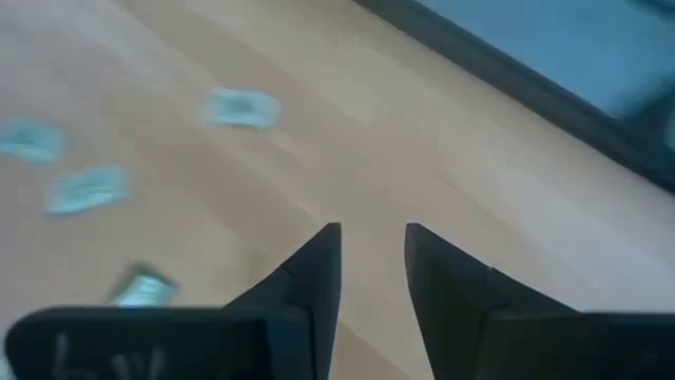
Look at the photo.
how long is the small packet located at (243, 107)
Round it. Answer: Roughly 3 inches
Find the real distance, not the image one, between the small packet located at (243, 107) and the pale green packet located at (146, 289). Round it. Answer: Roughly 7 inches
